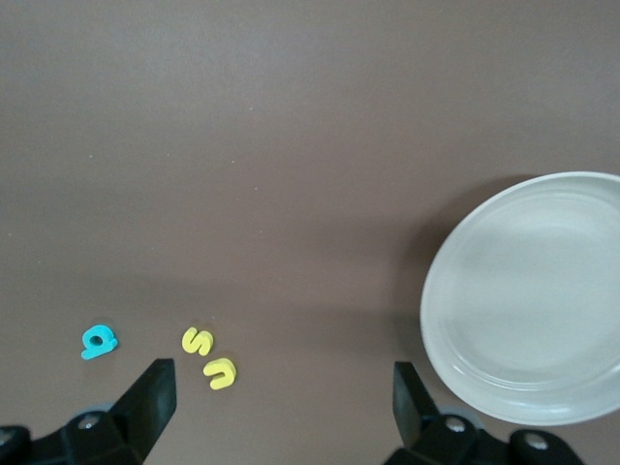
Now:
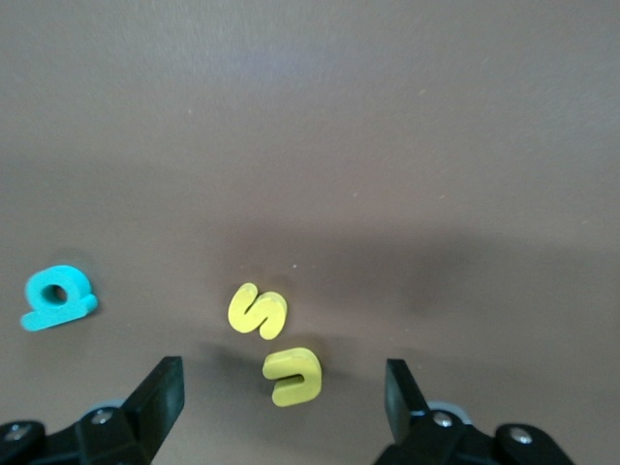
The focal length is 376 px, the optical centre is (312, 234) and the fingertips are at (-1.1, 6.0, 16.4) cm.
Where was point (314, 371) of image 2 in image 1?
[230, 370]
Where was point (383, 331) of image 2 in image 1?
[264, 346]
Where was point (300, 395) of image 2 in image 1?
[224, 383]
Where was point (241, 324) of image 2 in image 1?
[189, 348]
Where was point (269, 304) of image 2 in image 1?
[202, 337]
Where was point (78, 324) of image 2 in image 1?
[109, 354]
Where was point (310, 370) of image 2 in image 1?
[228, 369]
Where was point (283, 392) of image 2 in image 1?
[215, 382]
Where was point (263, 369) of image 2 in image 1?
[203, 371]
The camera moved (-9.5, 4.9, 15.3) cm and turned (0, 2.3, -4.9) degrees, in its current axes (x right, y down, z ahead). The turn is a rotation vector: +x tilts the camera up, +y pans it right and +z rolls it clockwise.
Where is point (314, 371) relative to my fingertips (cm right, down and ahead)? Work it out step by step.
In image 1: (230, 370)
Lens distortion: small
With the camera's turn undone = (230, 370) rotated by (0, -2.3, 4.9) degrees = (203, 363)
Shift in x = 203 - 314 = -111 px
Pixels from centre = 203 - 312 = -109 px
Depth = (focal length * move right - pixels from centre * move ahead) / shift = (376 * (-9.5) - (-109) * 15.3) / (-111) = (-3572 - (-1667.7)) / (-111) = -1904.3 / (-111) = 17.2 cm
Right of the camera = (x - centre x) * depth / focal length = (314 - 312) * 17.2 / 376 = 0.1 cm
Down from the camera = (y - centre y) * depth / focal length = (371 - 234) * 17.2 / 376 = 6.3 cm
Offset = (right, down, depth) - fingertips = (0.1, 6.3, 17.2) - (-1.1, 6.0, 16.4) = (1.2, 0.3, 0.8) cm
Would closing now pinch that exact spot? maybe
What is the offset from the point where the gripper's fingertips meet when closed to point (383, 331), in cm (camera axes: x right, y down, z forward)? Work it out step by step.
In image 1: (264, 346)
Lens distortion: small
With the camera's turn undone = (264, 346) rotated by (0, -2.3, 4.9) degrees = (239, 342)
Shift in x = 239 - 383 = -144 px
Pixels from centre = 239 - 312 = -73 px
Depth = (focal length * move right - pixels from centre * move ahead) / shift = (376 * (-9.5) - (-73) * 15.3) / (-144) = (-3572 - (-1116.9)) / (-144) = -2455.1 / (-144) = 17.0 cm
Right of the camera = (x - centre x) * depth / focal length = (383 - 312) * 17.0 / 376 = 3.2 cm
Down from the camera = (y - centre y) * depth / focal length = (331 - 234) * 17.0 / 376 = 4.4 cm
Offset = (right, down, depth) - fingertips = (3.2, 4.4, 17.0) - (-1.1, 6.0, 16.4) = (4.3, -1.6, 0.6) cm
Would closing now pinch that exact spot? maybe
